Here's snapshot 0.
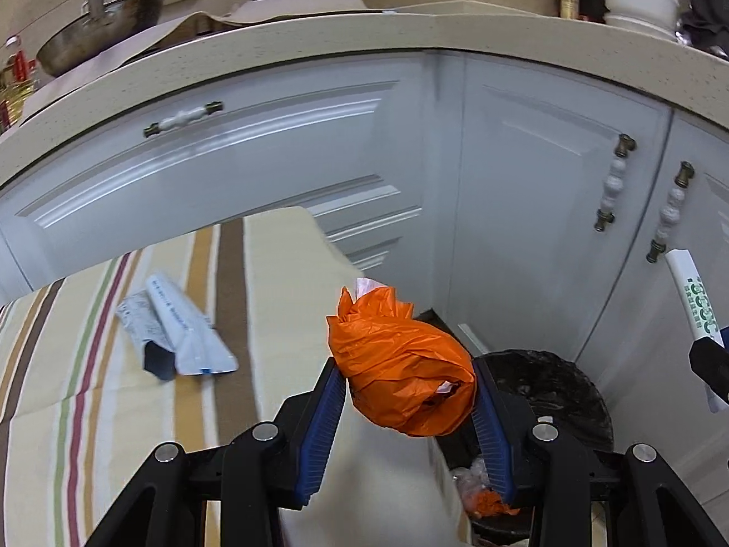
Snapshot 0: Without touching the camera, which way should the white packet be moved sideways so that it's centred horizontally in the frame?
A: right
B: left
A

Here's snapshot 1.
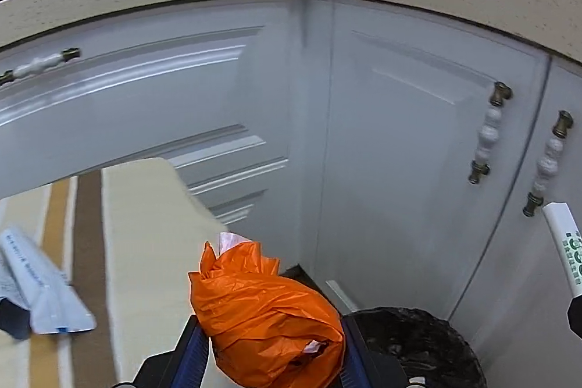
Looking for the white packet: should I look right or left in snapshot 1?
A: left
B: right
A

